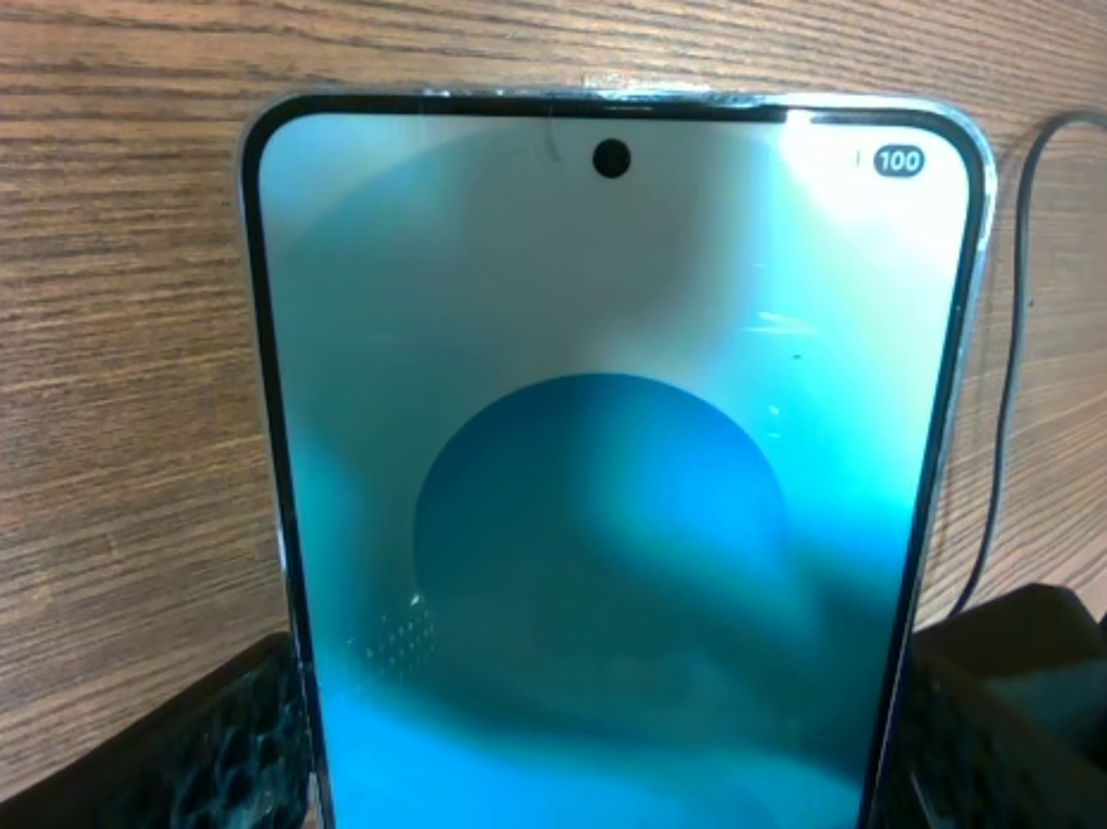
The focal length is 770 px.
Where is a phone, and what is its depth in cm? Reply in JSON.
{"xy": [610, 296], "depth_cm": 7.1}
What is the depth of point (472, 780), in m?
0.092
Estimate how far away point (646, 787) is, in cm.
9.2
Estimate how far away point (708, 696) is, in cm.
8.4
